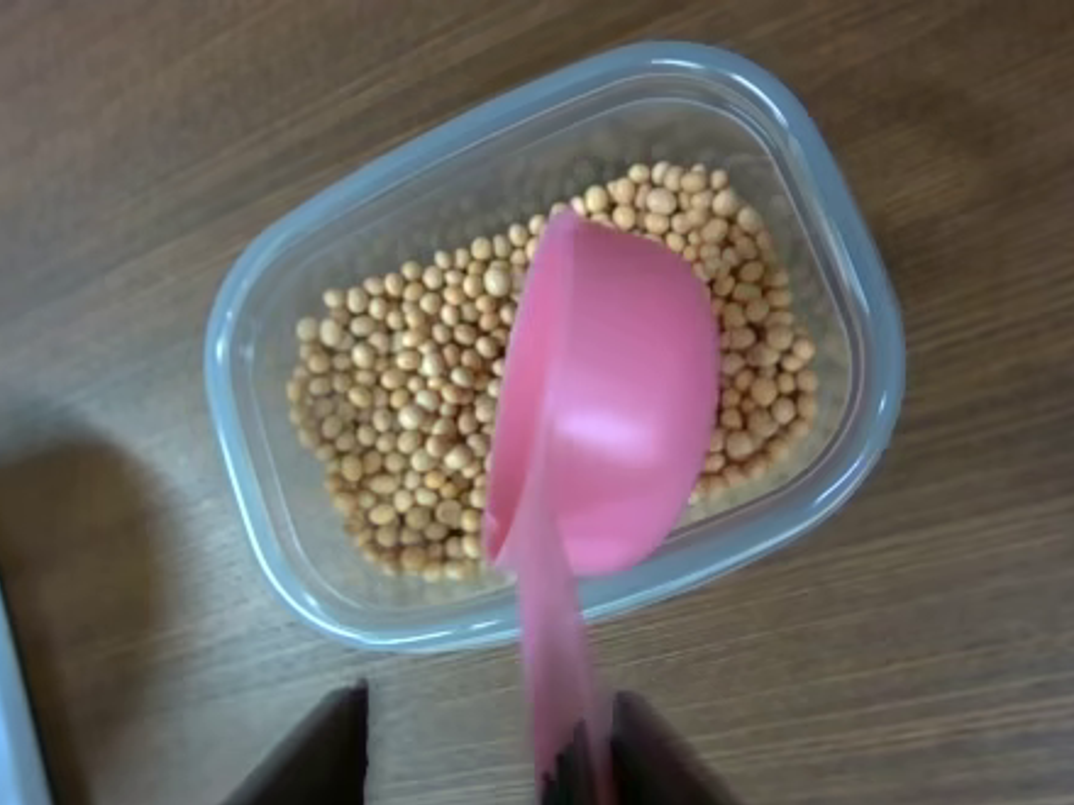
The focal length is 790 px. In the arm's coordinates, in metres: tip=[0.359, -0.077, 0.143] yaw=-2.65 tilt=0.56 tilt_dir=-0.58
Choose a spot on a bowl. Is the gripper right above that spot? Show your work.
Bowl: at (677, 101)
Spot straight below the gripper: (601, 614)
Offset right in the picture ≈ 0.018 m
Offset up in the picture ≈ 0.116 m
Picture right, in the arm's axes = (cos(yaw), sin(yaw)) = (cos(-2.65), sin(-2.65)) = (-0.882, -0.472)
Picture up, in the arm's axes = (-sin(yaw), cos(yaw)) = (0.472, -0.882)
Move = offset right · picture right + offset up · picture up = 0.018 · (-0.882, -0.472) + 0.116 · (0.472, -0.882) = (0.039, -0.111) m
Goal = tip + move = (0.359, -0.077) + (0.039, -0.111) = (0.398, -0.188) m
Distance to move = √(0.039² + (-0.111)²) = 0.118 m
Lined up (within 0.02 m)? 0.118 ≥ 0.02, so no
